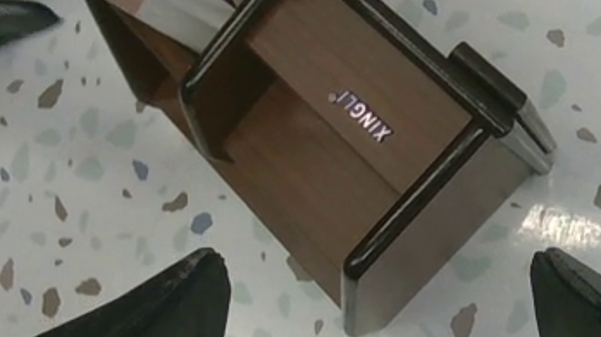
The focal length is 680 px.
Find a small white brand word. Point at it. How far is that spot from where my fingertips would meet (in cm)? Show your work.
Where the fingertips would meet: at (377, 260), depth ≈ 14.9 cm
Small white brand word: at (357, 109), depth ≈ 25.3 cm
Forward = object depth - fingertip depth = 25.3 - 14.9 = 10.4 cm
Right of the fingertips ≈ -0.8 cm
Down from the fingertips ≈ -4.4 cm
Total distance = sqrt(forward^2 + right^2 + down^2) = sqrt(10.4^2 + (-0.8)^2 + (-4.4)^2) = 11.3 cm
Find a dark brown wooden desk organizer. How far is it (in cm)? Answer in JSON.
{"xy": [303, 61], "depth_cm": 26.3}
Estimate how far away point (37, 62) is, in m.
0.465
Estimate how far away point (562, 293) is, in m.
0.125
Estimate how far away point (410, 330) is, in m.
0.369
